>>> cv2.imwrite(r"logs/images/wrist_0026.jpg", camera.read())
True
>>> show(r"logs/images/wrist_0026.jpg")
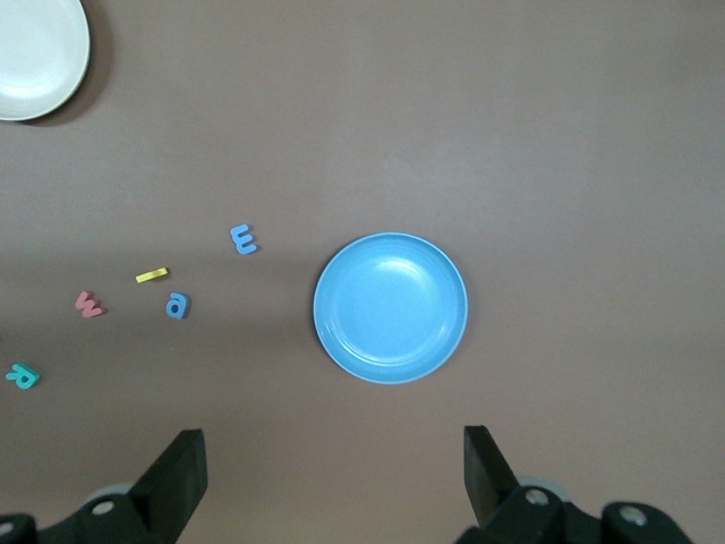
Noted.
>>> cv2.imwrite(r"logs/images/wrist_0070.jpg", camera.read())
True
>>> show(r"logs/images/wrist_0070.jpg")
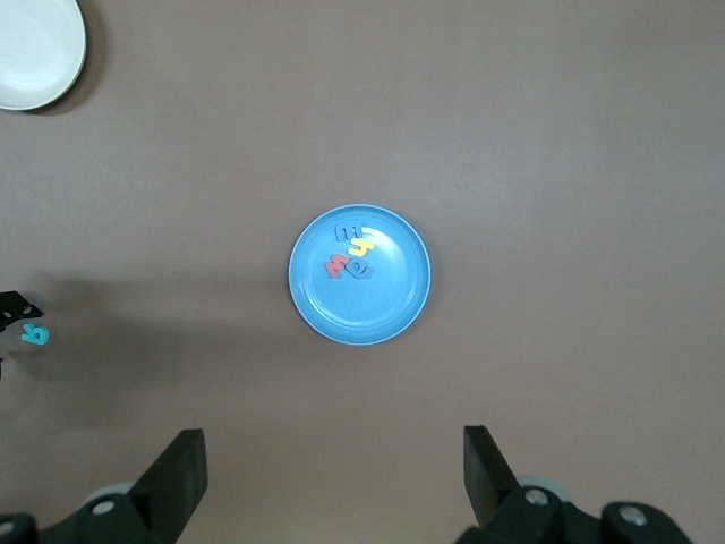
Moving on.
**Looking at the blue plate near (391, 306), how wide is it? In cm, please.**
19.9

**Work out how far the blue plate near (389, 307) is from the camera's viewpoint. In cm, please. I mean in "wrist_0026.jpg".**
57.9

